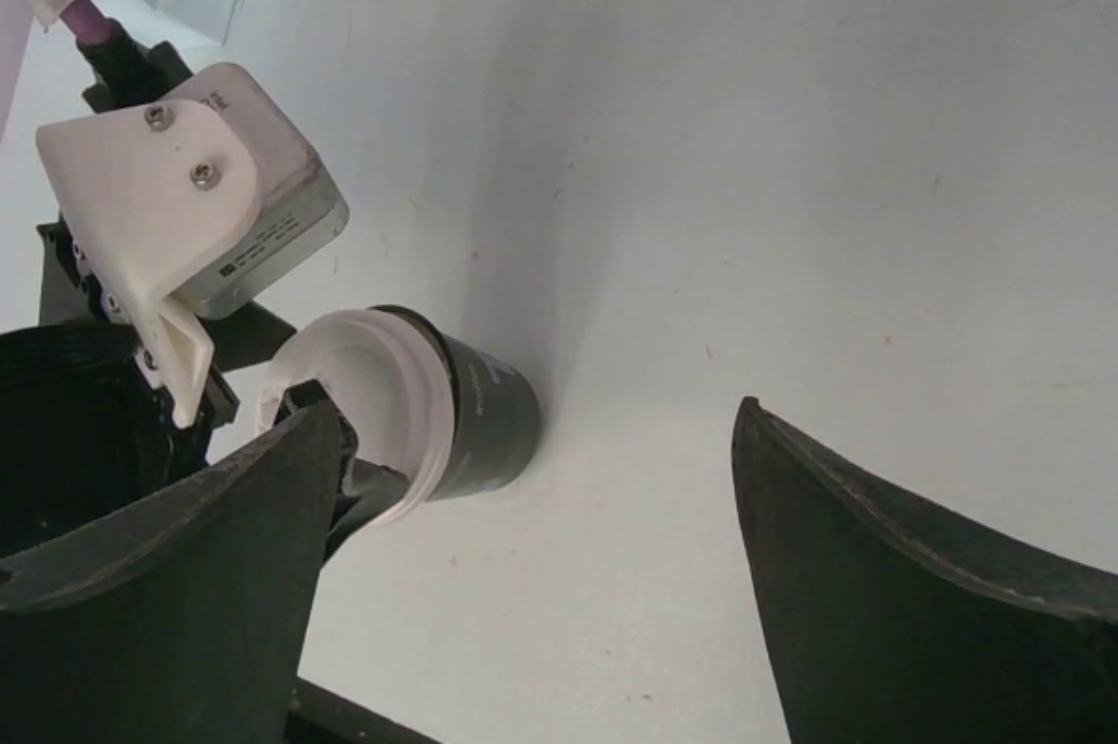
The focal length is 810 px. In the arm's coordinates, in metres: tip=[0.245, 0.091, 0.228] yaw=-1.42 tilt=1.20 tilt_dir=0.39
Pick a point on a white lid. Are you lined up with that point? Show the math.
White lid: at (361, 348)
Where the gripper would land if lowered vertically: (807, 478)
Offset right in the picture: about -0.149 m
Offset up in the picture: about 0.051 m
Picture right, in the arm's axes = (cos(yaw), sin(yaw)) = (cos(-1.42), sin(-1.42)) = (0.150, -0.989)
Picture up, in the arm's axes = (-sin(yaw), cos(yaw)) = (0.989, 0.150)
Move = offset right * picture right + offset up * picture up = -0.149 * (0.150, -0.989) + 0.051 * (0.989, 0.150) = (0.028, 0.155) m
Goal = tip + move = (0.245, 0.091) + (0.028, 0.155) = (0.273, 0.246) m
Distance to move = sqrt(0.028^2 + 0.155^2) = 0.158 m
Lined up (within 0.02 m)? 0.158 >= 0.02, so no
